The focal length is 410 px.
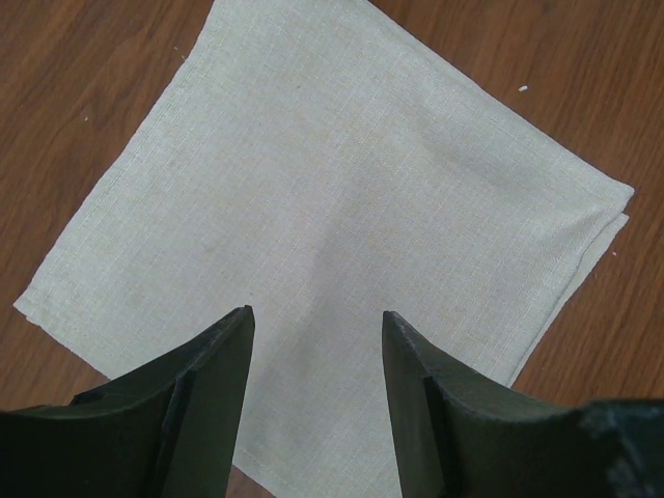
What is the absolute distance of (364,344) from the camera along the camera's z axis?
0.227 m

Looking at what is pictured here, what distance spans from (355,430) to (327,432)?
0.016 m

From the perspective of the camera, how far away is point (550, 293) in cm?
23.2

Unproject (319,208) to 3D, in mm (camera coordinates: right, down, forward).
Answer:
(-11, -25, 231)

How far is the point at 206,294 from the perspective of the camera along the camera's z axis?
22.7 centimetres

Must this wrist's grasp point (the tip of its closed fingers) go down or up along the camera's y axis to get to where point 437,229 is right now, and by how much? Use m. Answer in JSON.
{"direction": "up", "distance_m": 0.037}

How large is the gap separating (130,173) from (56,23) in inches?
3.91

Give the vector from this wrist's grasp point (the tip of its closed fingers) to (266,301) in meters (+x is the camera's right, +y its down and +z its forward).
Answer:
(-0.033, 0.003, 0.079)

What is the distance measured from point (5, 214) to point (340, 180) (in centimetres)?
19.2

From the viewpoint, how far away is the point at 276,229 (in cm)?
23.0

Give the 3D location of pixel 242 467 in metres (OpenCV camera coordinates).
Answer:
(-0.054, 0.120, 0.223)

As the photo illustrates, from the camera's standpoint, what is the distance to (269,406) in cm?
22.5

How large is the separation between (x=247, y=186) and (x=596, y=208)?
0.202 m

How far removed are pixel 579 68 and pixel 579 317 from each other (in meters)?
0.149

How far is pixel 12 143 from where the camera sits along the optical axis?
229mm

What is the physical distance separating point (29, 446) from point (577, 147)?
27.5cm

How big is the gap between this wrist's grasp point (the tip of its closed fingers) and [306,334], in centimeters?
8.2

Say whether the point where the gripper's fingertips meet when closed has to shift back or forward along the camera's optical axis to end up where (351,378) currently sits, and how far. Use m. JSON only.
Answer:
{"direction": "forward", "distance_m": 0.078}

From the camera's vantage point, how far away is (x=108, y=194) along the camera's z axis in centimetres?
22.9

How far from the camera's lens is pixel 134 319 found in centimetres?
22.6

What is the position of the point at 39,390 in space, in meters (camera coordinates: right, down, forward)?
(-0.167, 0.077, 0.223)

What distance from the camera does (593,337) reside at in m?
0.232
